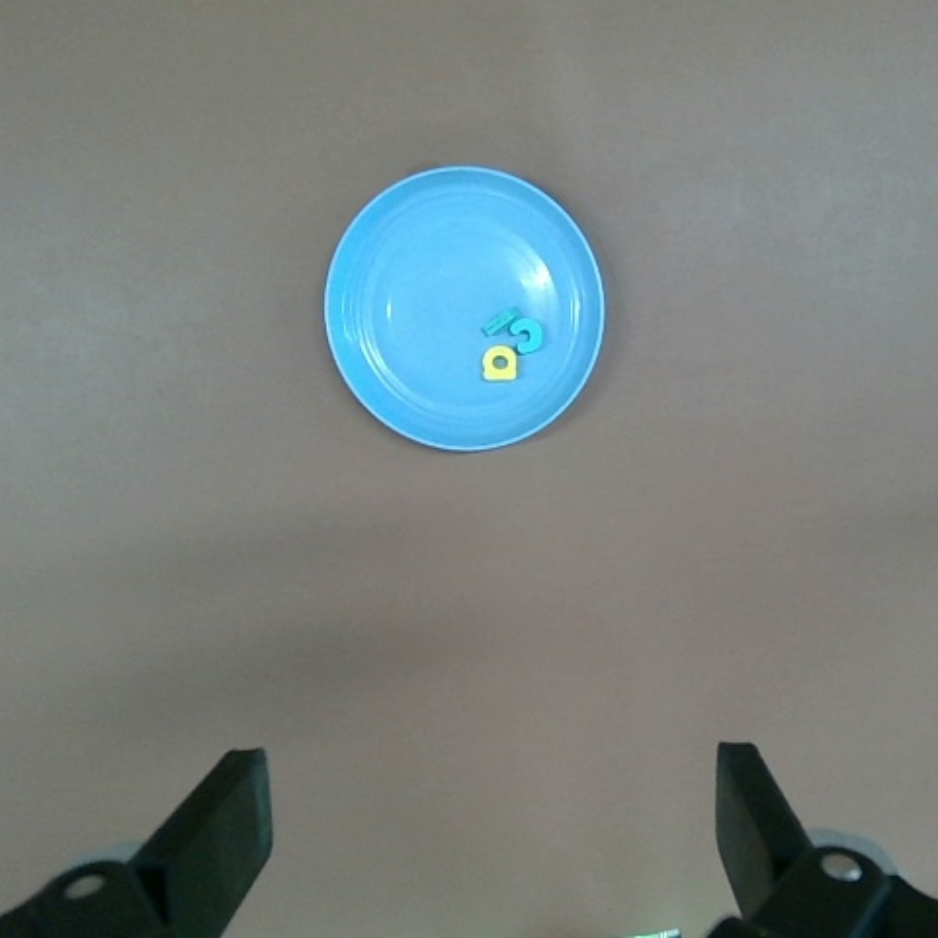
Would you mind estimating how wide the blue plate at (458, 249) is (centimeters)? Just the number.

19.4

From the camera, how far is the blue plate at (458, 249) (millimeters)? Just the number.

542

